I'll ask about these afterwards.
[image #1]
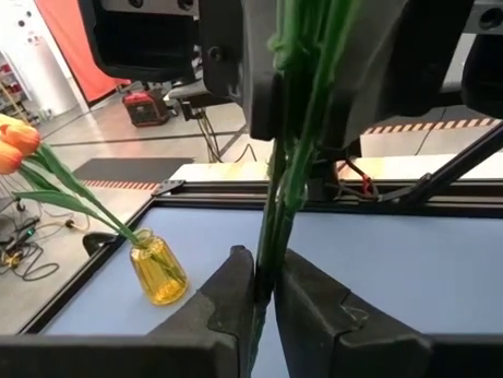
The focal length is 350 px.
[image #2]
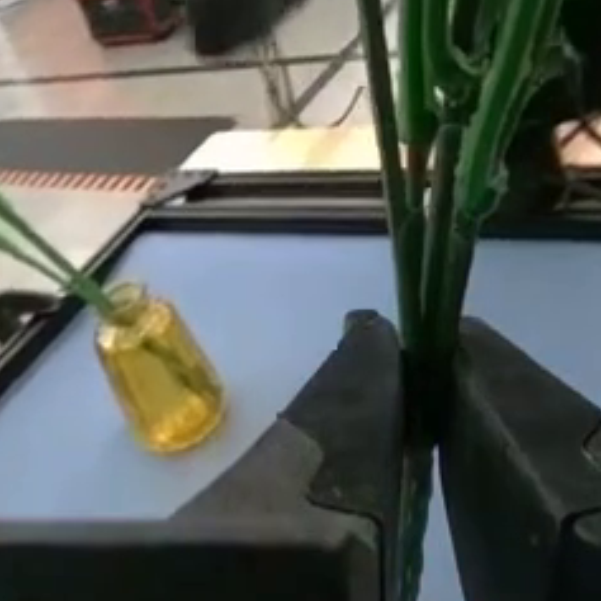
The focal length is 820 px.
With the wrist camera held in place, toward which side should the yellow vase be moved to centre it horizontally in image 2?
right
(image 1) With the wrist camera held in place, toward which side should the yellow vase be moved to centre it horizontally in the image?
right
